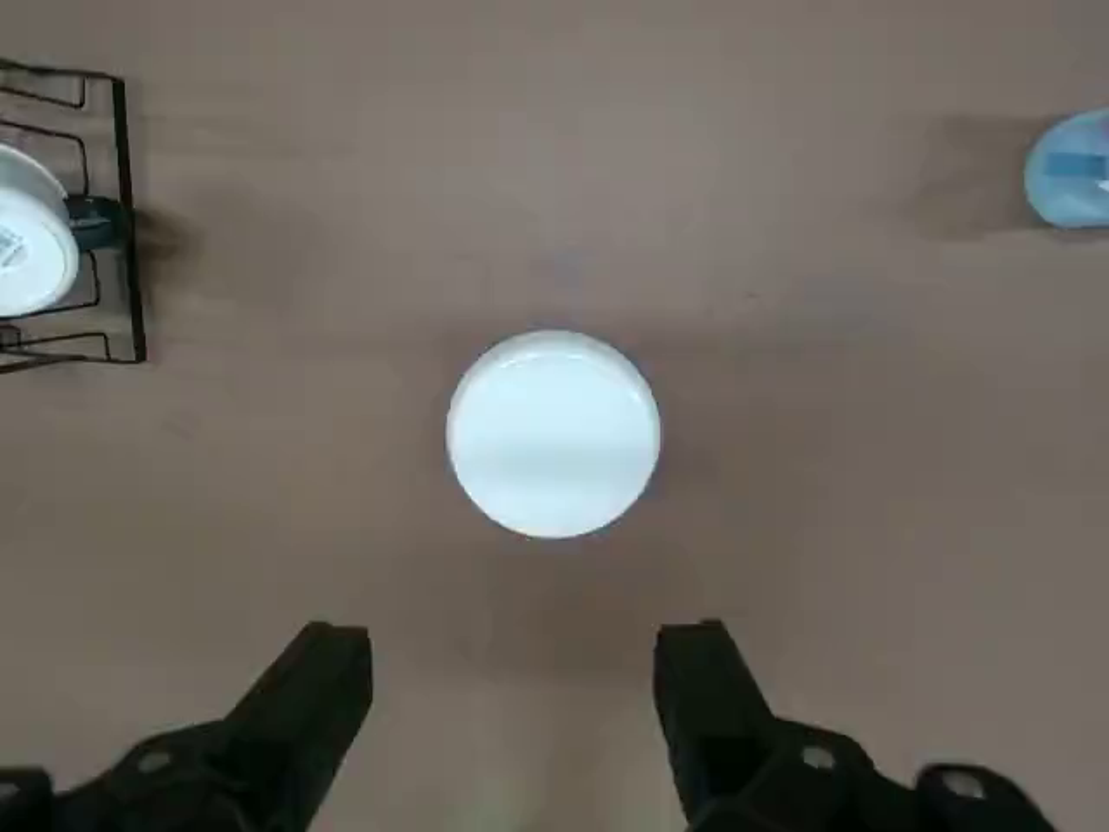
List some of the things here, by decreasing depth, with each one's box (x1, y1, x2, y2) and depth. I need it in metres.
- black wire rack: [0, 59, 147, 374], 0.571 m
- white round lid: [447, 331, 662, 537], 0.550 m
- blue plastic bottle: [1024, 109, 1109, 229], 0.479 m
- white round lid: [0, 187, 80, 317], 0.426 m

